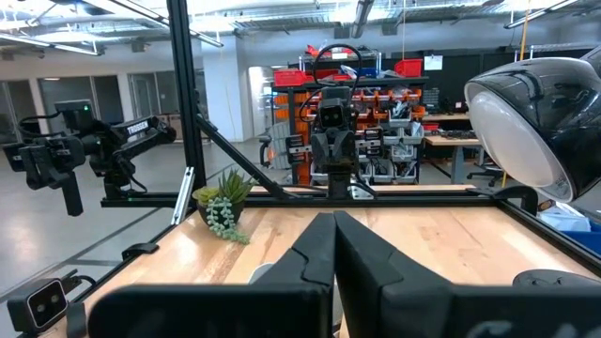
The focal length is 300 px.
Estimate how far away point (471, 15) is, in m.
4.39
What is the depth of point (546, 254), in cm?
49.4
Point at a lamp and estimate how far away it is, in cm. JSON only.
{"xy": [532, 99], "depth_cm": 22.6}
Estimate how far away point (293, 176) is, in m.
2.80
